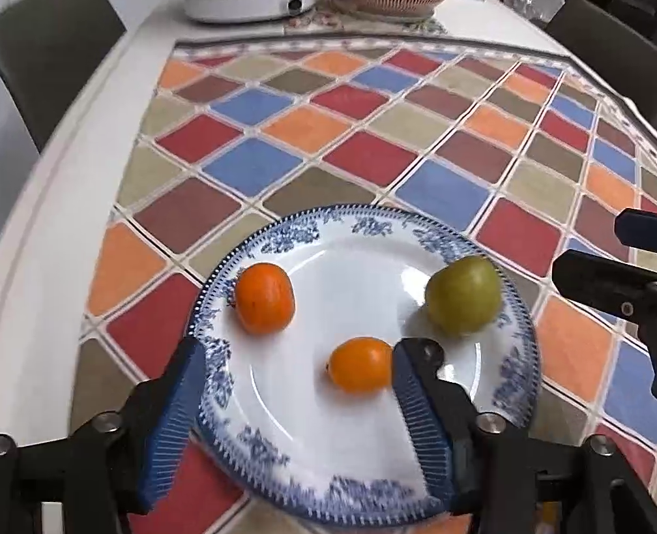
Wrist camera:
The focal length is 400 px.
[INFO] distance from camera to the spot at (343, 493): 18.1 cm
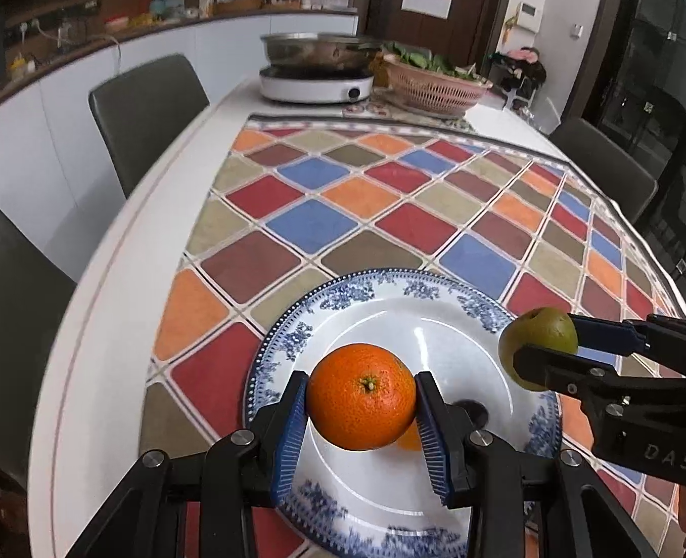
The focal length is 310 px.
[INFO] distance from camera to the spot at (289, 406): 8.9 cm
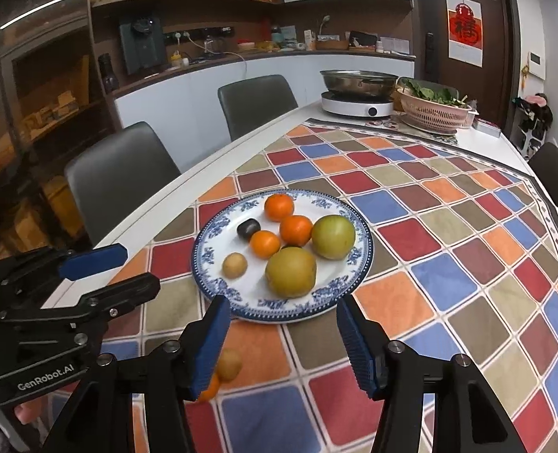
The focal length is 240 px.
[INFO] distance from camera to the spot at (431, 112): 51.3 cm
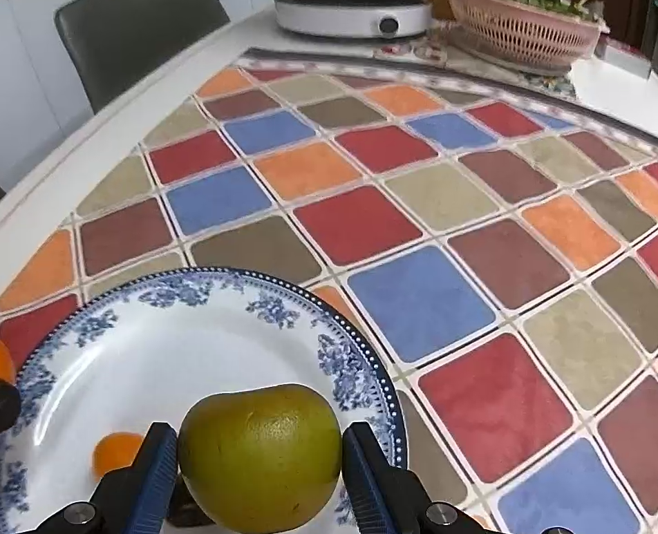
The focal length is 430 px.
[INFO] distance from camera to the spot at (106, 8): 59.1 cm
